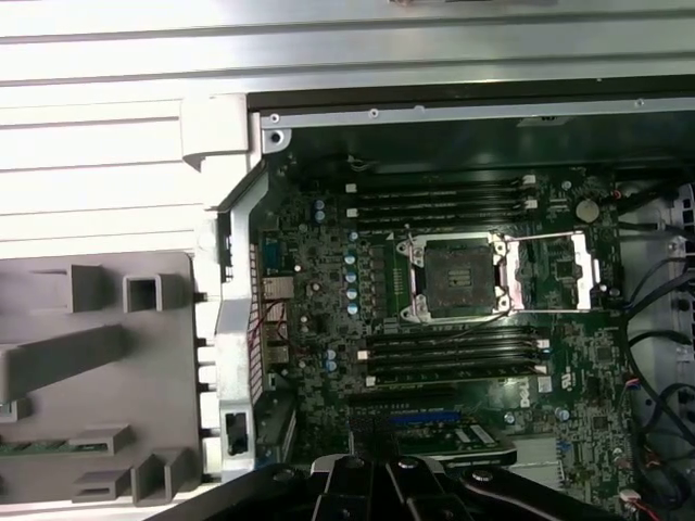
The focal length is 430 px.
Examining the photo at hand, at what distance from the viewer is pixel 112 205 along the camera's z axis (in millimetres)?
379

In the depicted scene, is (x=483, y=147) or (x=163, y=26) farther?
(x=163, y=26)

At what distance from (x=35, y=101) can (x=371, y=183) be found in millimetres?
310

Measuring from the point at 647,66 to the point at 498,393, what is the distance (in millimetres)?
326

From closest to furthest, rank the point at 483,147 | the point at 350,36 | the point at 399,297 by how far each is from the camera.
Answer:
the point at 483,147 < the point at 399,297 < the point at 350,36

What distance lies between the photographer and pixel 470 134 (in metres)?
0.254

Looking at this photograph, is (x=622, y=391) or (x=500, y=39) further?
(x=500, y=39)

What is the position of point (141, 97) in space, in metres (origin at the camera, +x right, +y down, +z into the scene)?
(-0.182, -0.150, 0.383)

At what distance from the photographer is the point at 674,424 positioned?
36.1 cm

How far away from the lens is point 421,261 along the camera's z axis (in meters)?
0.362

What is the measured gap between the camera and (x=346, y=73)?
38.7cm

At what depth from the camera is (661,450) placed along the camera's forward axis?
1.214 ft

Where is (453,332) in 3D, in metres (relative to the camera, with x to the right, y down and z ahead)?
(0.090, 0.057, 0.361)

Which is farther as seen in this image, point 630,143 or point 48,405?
point 48,405

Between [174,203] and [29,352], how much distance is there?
0.169 m

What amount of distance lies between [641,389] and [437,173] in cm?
24.5

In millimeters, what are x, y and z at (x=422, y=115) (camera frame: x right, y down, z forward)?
(39, -75, 216)

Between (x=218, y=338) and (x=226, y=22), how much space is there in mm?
314

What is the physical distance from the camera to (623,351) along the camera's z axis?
367mm

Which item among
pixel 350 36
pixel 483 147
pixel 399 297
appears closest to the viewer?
pixel 483 147

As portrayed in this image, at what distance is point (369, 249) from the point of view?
361mm

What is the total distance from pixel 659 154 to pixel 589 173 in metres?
0.052

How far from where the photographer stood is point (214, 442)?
0.374 metres
